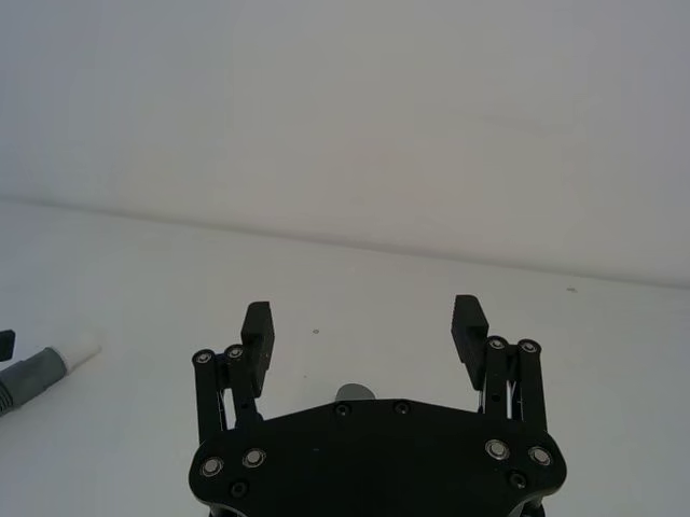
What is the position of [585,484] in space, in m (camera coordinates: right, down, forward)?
(0.131, 0.125, 0.231)

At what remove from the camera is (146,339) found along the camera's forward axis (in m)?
0.335

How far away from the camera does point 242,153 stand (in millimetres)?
442

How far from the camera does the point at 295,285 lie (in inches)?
15.65

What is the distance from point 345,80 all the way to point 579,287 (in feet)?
0.948

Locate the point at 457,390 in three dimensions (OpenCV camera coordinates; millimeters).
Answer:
(77, 92, 294)

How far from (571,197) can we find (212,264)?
34.9 cm

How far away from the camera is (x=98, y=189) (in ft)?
1.701

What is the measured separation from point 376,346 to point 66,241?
37.2 centimetres

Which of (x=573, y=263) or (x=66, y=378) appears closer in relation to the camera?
(x=66, y=378)

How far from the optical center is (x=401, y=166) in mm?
404

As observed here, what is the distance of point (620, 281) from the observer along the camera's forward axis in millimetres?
404

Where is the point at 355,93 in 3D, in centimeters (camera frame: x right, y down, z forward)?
(0.7, -14.8, 37.8)

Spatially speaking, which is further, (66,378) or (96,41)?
(96,41)

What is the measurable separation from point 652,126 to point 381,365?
0.944 feet

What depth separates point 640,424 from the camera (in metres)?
0.266

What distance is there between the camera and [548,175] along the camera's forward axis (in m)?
0.375

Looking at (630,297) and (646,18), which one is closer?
(646,18)

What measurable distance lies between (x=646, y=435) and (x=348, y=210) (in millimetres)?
307

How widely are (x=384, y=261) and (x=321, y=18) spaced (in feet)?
0.748

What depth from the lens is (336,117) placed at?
0.395 meters
